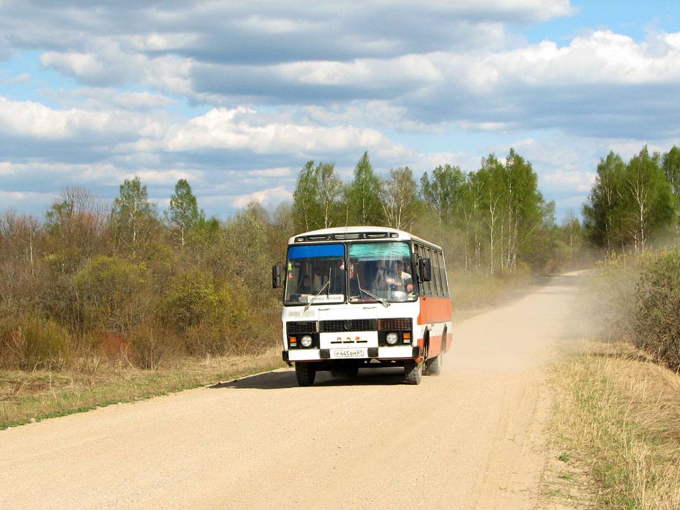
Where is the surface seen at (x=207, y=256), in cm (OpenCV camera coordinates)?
(-600, 9, 3738)

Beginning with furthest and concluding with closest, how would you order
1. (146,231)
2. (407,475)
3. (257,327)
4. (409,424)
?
(146,231)
(257,327)
(409,424)
(407,475)

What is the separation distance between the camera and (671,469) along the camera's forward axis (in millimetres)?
8555

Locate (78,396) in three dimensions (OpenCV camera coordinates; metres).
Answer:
(-5.06, 2.75, 15.98)

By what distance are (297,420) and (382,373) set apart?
26.2 feet

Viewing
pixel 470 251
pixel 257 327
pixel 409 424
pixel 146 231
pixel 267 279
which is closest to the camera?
pixel 409 424

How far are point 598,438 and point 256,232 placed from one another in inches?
1241

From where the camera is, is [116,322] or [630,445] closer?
[630,445]

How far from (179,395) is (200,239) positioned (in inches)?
1060

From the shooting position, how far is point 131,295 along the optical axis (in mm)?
31295

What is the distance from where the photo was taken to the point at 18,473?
8287 millimetres

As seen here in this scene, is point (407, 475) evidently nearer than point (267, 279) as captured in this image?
Yes

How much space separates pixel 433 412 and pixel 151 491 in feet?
18.9

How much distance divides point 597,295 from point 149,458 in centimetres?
2024

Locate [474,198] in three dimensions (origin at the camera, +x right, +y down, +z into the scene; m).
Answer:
(12.67, -5.31, 77.19)

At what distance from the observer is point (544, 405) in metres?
13.1

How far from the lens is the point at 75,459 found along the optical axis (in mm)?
8968

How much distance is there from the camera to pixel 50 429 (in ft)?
37.3

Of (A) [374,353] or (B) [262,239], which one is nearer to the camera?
(A) [374,353]

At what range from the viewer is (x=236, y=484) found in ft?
25.3

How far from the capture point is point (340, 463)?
28.4 feet

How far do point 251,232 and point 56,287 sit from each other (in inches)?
408

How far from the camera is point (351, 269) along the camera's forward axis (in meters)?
15.8
